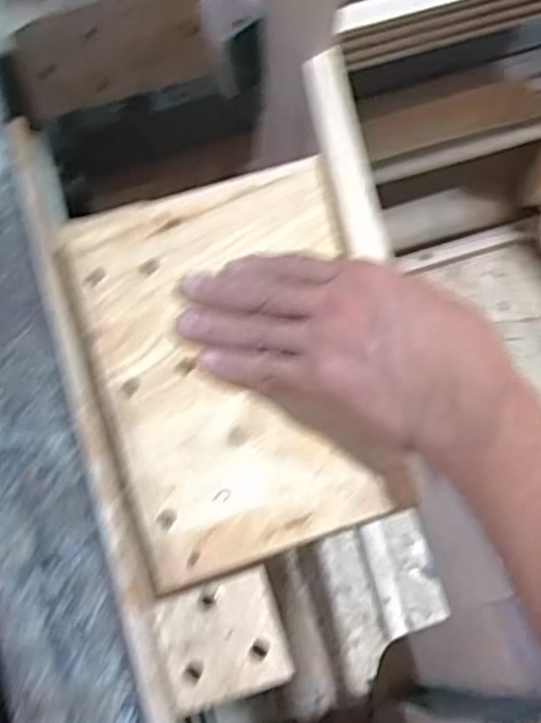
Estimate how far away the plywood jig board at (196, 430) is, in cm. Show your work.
Edges: (184, 192), (286, 548)
Actual size ≈ 22.4 cm
Size in pixels = √((286 - 184)² + (548 - 192)²) = 370 px
Focal length ≈ 750 px
Depth = focal length · actual size / size in pixels = 750 · 22.4 / 370 = 45.4 cm
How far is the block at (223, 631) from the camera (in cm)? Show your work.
Edges: (160, 658), (281, 619)
Actual size ≈ 6.9 cm
Size in pixels = √((281 - 160)² + (658 - 619)²) = 127 px
Depth = focal length · actual size / size in pixels = 750 · 6.9 / 127 = 40.7 cm
